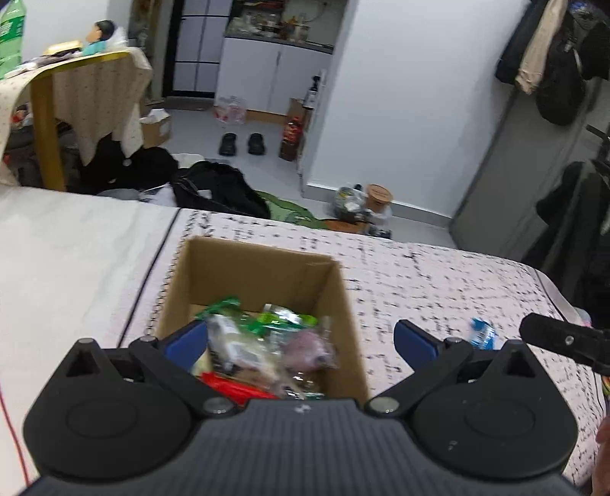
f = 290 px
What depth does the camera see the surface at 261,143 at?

1733 mm.

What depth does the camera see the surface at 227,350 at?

207 mm.

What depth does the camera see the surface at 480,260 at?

511 mm.

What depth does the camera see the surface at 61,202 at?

383 mm.

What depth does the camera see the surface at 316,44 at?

1984 mm.

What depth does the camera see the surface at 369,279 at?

426 mm.

